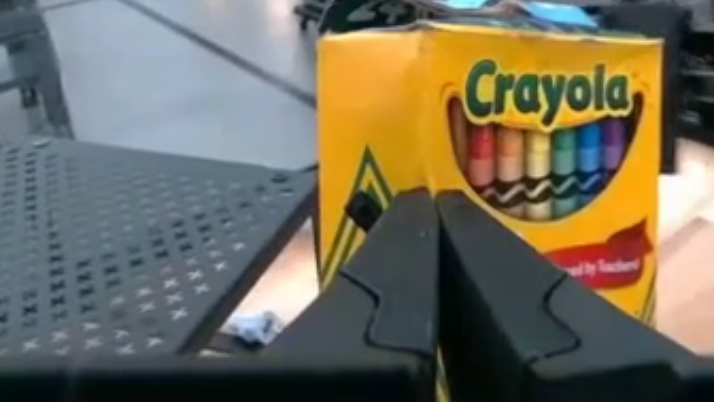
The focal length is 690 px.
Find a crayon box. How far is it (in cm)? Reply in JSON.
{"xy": [504, 111], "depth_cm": 12.0}
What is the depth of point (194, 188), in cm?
36.9
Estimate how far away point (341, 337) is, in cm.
6.2
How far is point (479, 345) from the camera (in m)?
0.07
